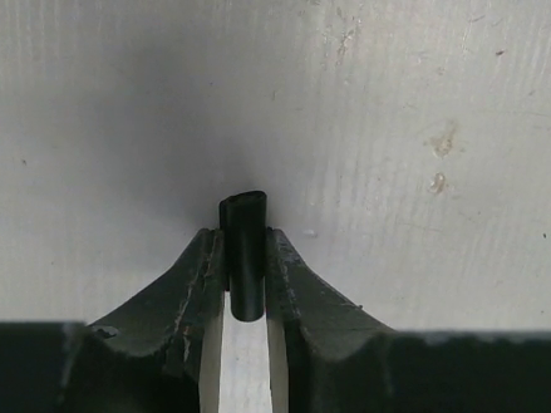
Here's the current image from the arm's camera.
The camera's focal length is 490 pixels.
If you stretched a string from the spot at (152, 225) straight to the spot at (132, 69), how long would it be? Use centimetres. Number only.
4.7
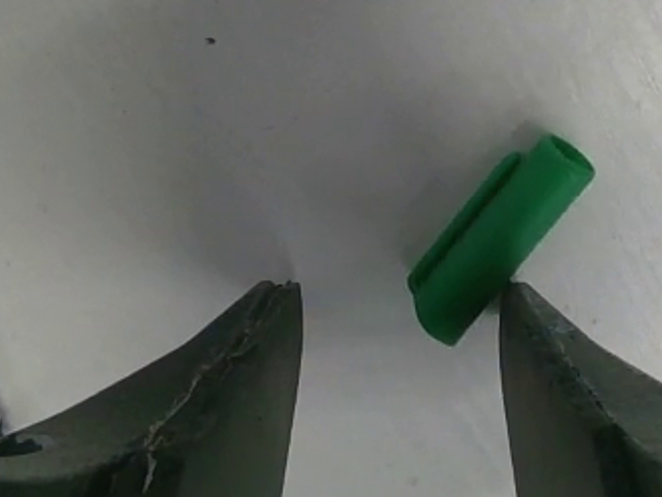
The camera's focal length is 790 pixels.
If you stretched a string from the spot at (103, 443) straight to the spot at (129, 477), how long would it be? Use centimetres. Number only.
1.3
